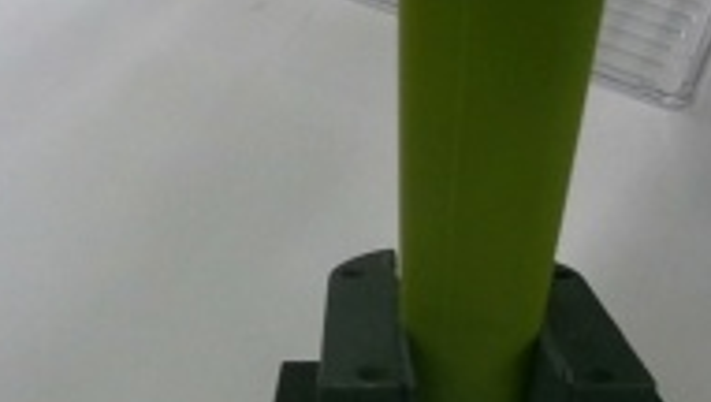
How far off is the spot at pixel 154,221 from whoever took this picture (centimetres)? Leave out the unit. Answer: 24.5
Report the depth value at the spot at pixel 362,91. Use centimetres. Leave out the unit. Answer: 28.3
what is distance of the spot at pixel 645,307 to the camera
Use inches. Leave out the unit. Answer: 8.9
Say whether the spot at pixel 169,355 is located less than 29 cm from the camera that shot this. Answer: Yes.
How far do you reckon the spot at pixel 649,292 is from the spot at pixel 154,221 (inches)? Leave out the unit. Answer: 5.8
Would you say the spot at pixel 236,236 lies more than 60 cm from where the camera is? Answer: No.
